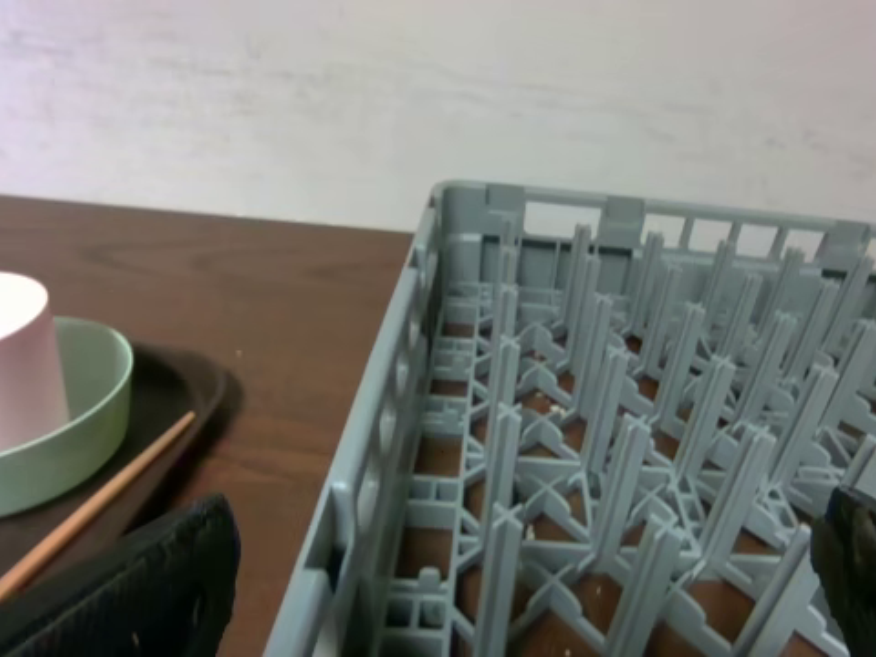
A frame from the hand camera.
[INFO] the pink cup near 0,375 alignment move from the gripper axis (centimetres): left: 22 and down: 5
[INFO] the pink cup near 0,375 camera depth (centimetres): 25
